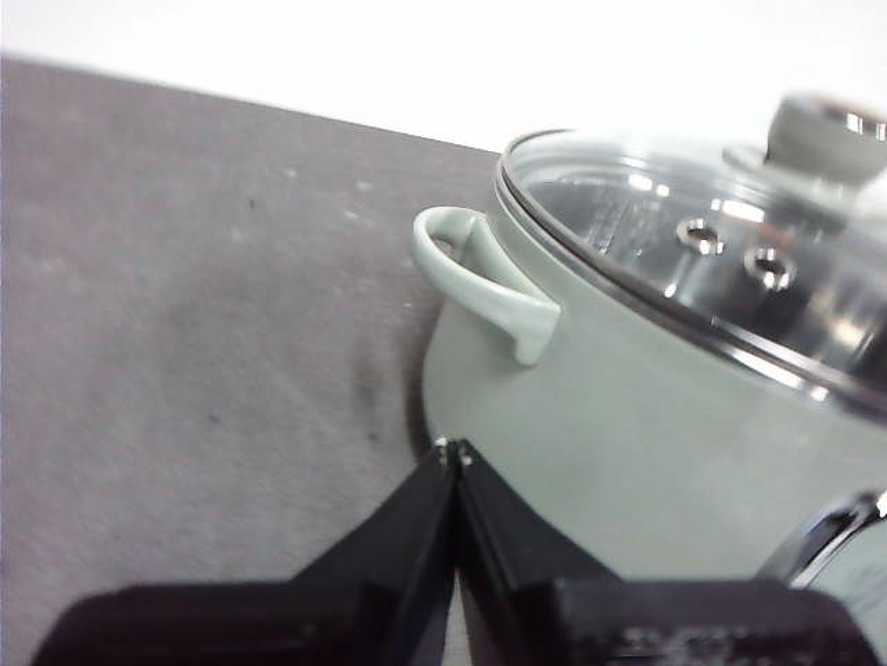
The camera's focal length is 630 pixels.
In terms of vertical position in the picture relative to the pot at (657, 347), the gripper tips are further down.
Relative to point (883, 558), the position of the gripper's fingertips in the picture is higher.
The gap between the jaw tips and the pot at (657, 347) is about 4 in.
